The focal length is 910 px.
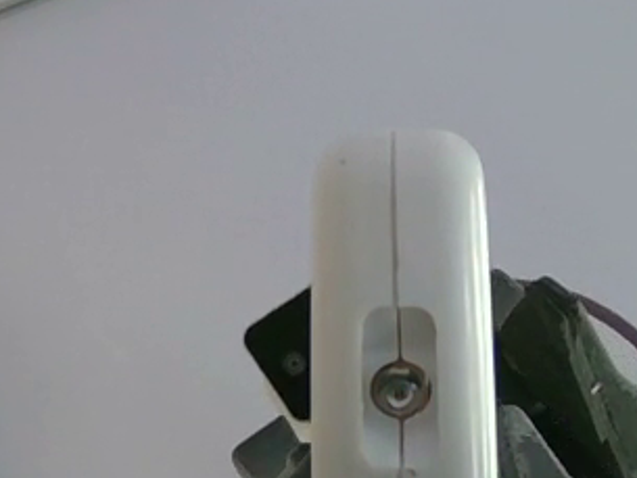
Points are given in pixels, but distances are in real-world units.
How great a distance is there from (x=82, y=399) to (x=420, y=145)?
0.80 m

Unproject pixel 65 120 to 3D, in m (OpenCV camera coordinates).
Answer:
(-0.230, -0.108, 0.881)

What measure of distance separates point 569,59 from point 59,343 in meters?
0.56

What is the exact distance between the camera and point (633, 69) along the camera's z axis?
2.936 ft

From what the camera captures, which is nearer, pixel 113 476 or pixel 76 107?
pixel 113 476

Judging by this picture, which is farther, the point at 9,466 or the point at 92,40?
the point at 92,40

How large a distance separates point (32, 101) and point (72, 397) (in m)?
0.28

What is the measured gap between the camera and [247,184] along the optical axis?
874 mm

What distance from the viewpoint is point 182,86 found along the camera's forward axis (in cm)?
88.8

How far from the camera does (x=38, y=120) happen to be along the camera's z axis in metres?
0.88

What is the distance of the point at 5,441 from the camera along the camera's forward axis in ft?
2.73

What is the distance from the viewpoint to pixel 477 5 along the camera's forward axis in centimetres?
90.3

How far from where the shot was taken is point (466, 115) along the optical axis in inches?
34.86

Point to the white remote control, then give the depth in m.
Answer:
[404,328], 0.082 m

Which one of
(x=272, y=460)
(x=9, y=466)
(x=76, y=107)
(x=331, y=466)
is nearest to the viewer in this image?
(x=331, y=466)

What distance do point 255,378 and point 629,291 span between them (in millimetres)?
372

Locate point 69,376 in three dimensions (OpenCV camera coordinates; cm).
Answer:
(-22.2, 12.6, 84.3)

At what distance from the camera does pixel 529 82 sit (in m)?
0.89
